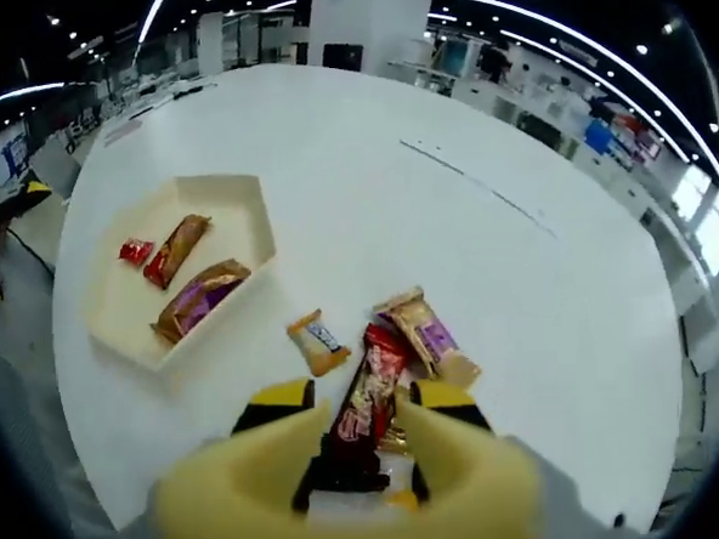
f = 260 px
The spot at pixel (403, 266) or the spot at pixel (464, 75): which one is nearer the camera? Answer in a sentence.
Of the spot at pixel (403, 266) and the spot at pixel (464, 75), nearest the camera position is the spot at pixel (403, 266).
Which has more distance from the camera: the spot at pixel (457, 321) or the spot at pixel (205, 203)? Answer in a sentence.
Checking the spot at pixel (205, 203) against the spot at pixel (457, 321), the farther from the camera turns out to be the spot at pixel (205, 203).
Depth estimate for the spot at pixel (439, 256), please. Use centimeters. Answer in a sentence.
The depth of the spot at pixel (439, 256) is 22.7 centimetres.
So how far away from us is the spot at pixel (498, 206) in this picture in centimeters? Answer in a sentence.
Relative to the camera, the spot at pixel (498, 206) sits at a depth of 29.9 centimetres.
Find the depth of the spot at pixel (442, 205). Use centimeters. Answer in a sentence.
The spot at pixel (442, 205) lies at roughly 28.0 centimetres from the camera.
